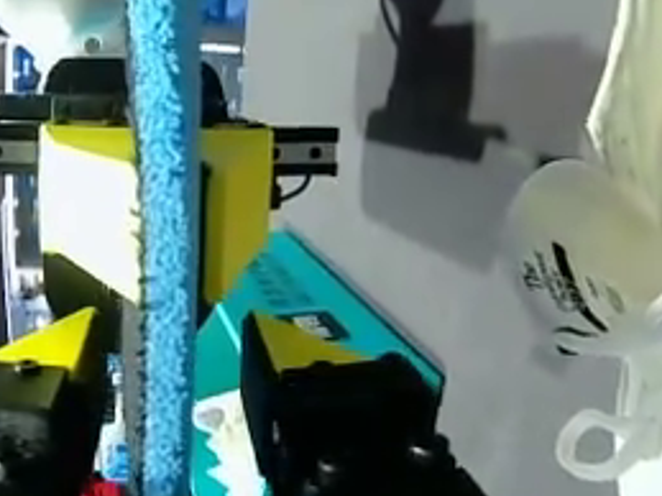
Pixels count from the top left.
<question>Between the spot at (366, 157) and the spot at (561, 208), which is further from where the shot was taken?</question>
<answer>The spot at (366, 157)</answer>
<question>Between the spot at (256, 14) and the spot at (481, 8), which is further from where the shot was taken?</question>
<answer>The spot at (256, 14)</answer>
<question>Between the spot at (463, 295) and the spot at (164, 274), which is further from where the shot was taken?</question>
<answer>The spot at (463, 295)</answer>
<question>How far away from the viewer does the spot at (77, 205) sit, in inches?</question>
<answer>Approximately 3.4 in</answer>
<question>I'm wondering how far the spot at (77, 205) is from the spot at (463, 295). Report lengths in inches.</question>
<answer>Approximately 13.7 in</answer>
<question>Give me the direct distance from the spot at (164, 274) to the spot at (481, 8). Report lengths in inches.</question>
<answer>Approximately 13.9 in</answer>
